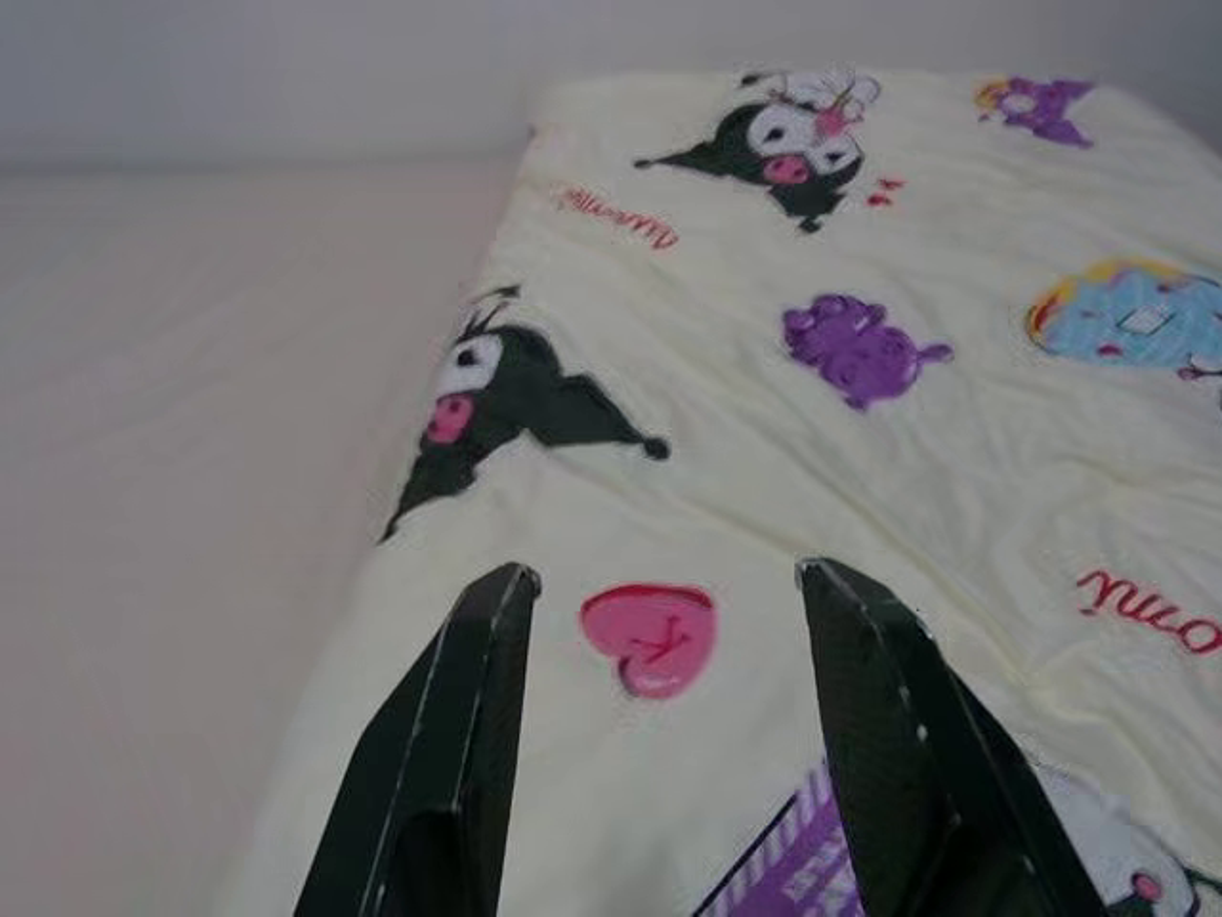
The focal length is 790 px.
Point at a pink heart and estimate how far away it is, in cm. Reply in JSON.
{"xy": [648, 637], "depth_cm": 38.7}
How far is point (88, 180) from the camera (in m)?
0.954
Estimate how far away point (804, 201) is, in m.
0.682
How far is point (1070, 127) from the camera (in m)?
0.699
